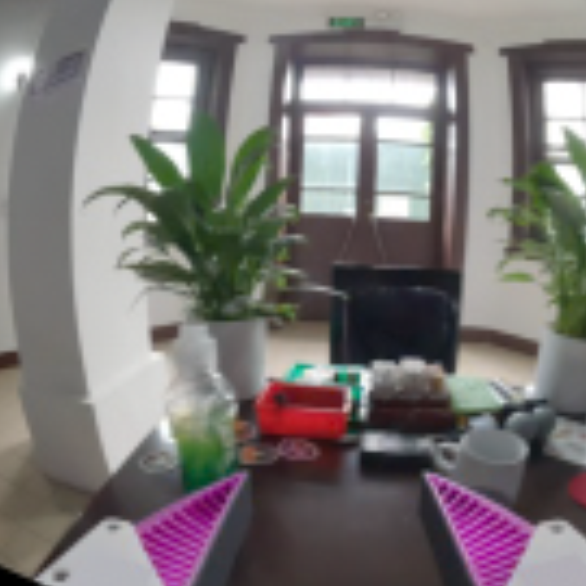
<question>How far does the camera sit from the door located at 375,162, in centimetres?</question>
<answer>365.0 centimetres</answer>
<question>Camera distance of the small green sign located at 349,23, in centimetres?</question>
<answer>317.9 centimetres</answer>
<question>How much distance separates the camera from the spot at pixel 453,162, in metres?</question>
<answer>3.330 metres</answer>
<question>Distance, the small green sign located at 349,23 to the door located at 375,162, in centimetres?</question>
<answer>160.5 centimetres</answer>
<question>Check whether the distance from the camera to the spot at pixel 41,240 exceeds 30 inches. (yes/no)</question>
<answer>yes</answer>
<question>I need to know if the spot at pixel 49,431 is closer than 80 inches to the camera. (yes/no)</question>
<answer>yes</answer>
